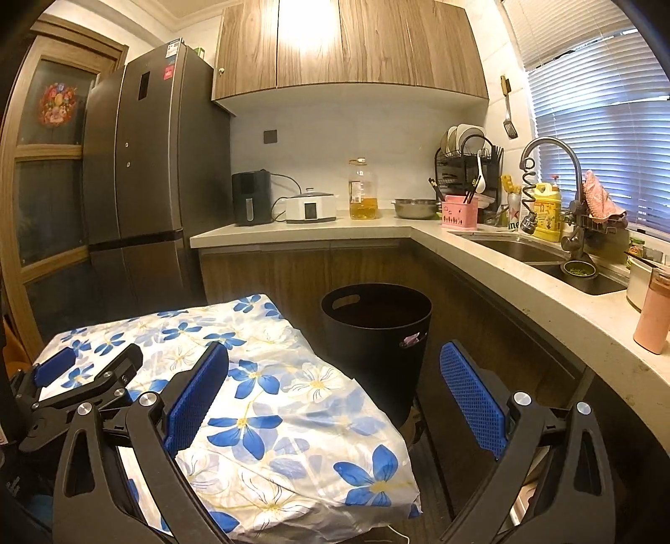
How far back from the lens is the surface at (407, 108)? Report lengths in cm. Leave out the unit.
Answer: 137.5
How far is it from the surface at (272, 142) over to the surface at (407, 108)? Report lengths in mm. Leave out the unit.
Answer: 893
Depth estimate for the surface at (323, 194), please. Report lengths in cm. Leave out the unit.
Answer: 128.5
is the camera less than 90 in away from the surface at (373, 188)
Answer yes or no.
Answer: yes
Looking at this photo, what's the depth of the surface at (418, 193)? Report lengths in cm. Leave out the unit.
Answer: 153.6
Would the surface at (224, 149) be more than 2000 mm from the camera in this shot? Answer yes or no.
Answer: no
